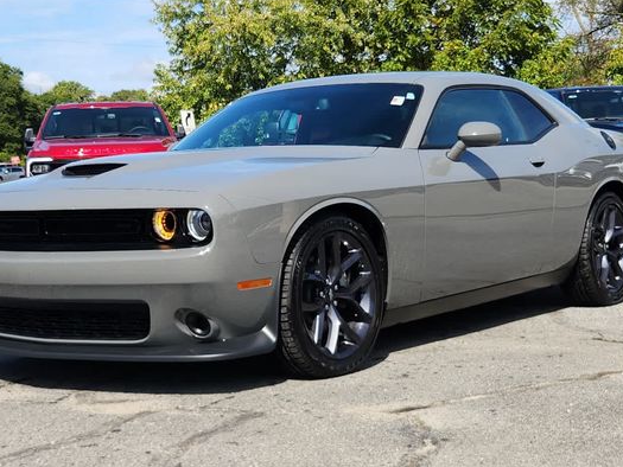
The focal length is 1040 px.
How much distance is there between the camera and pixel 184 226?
402cm

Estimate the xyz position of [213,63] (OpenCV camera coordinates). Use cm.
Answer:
(-326, -563, 3425)

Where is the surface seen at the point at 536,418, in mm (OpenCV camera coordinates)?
(816, 672, 3755)

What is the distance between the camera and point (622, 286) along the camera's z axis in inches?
254

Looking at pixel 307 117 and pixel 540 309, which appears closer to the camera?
pixel 307 117

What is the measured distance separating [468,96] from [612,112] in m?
7.21

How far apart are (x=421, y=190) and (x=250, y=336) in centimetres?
120

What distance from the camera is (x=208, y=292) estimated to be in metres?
3.98

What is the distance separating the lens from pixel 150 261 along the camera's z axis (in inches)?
156

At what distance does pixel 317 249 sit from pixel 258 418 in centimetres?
87

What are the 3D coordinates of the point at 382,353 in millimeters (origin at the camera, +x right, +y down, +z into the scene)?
(345, 584, 5025)

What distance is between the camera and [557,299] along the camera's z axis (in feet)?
22.0

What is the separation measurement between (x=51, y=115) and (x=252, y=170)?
998 cm

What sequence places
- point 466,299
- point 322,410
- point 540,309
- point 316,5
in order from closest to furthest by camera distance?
point 322,410, point 466,299, point 540,309, point 316,5

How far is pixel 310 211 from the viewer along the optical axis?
430cm

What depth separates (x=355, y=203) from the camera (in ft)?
14.8

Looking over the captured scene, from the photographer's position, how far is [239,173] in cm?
429

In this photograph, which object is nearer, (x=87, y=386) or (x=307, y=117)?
(x=87, y=386)

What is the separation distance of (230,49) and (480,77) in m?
28.6

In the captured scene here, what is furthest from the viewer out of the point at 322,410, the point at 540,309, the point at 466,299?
the point at 540,309

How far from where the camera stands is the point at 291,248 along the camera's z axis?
427 centimetres

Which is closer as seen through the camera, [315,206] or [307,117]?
[315,206]

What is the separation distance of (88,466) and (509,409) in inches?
62.3
